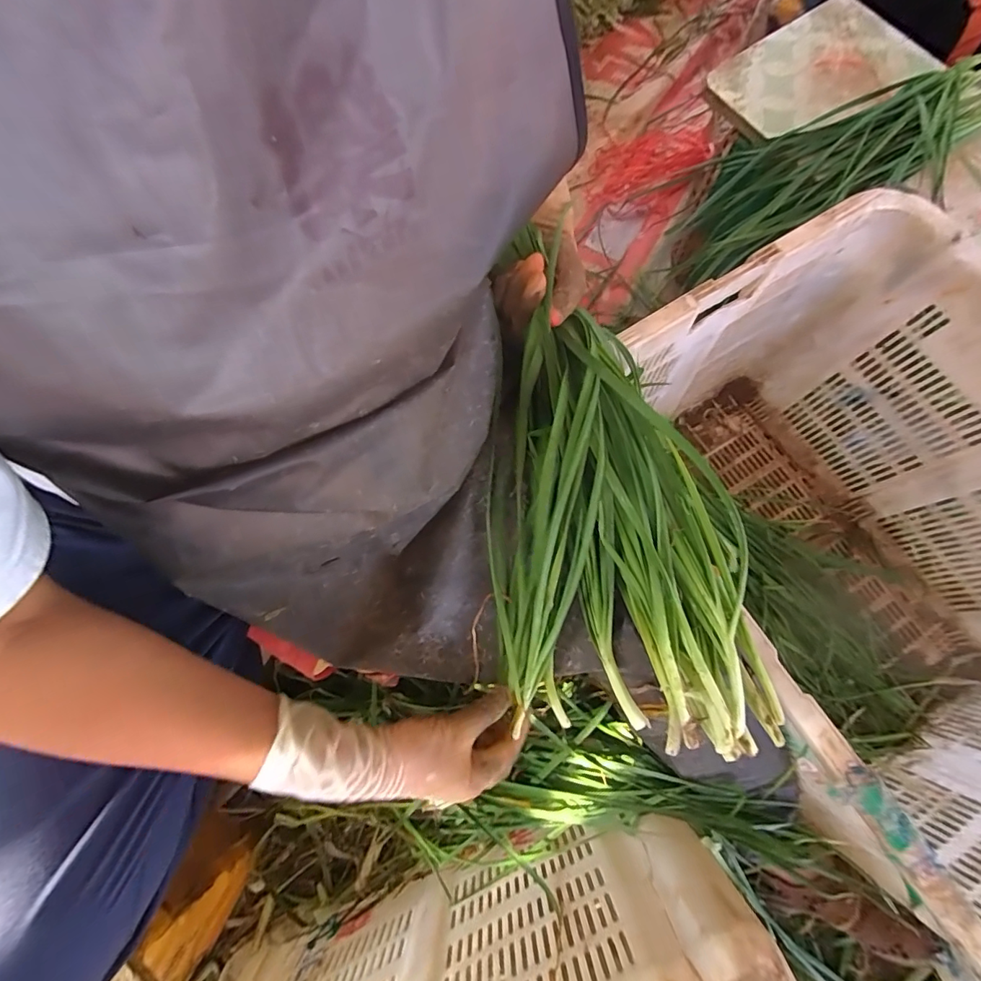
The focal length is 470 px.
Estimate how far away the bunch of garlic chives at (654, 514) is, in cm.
37.1
